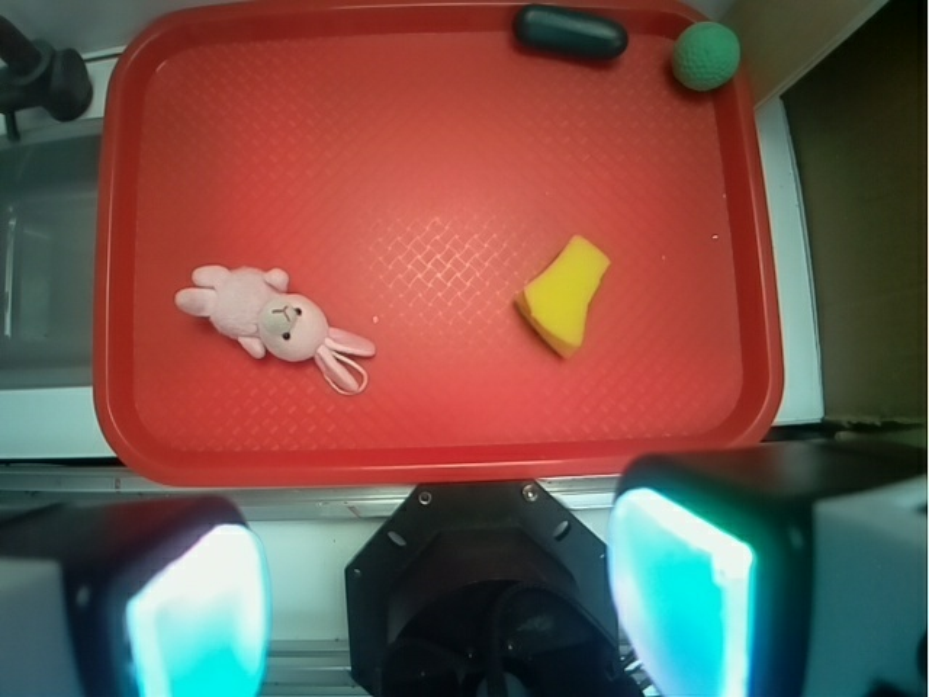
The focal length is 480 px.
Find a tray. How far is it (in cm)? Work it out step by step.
Position in the image: (436, 456)
Opposite edges: (99, 243), (770, 243)
Size in the image = 770 - 99 = 671 px
Physical size ≈ 40.1 cm
Depth = focal length * physical size / size in the image = 480 * 40.1 / 671 = 28.7 cm
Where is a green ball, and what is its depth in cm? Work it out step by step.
Position in the image: (707, 57)
Opposite edges: (672, 57), (741, 57)
Size in the image = 741 - 672 = 69 px
Physical size ≈ 4.2 cm
Depth = focal length * physical size / size in the image = 480 * 4.2 / 69 = 29.2 cm
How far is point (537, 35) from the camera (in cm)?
28.5
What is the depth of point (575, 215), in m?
0.29
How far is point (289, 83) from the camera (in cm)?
29.2
